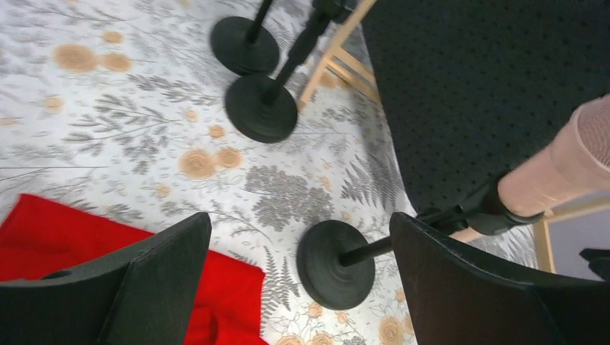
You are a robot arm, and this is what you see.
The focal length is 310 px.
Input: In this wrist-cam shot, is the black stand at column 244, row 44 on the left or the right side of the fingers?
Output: left
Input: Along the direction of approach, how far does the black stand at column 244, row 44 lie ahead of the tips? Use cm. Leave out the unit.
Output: 36.3
